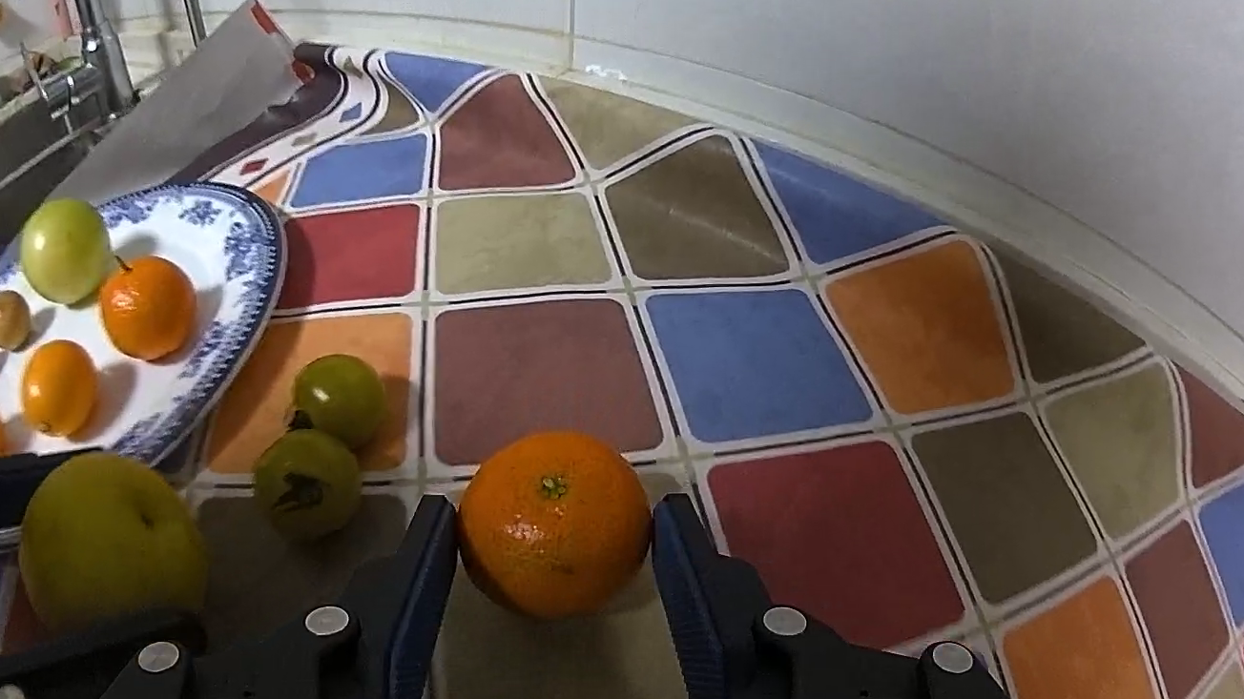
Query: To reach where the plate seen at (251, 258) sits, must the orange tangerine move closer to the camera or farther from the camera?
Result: Farther.
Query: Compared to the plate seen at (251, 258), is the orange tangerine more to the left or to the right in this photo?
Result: Right.
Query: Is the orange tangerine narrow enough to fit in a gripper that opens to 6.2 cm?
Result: Yes.
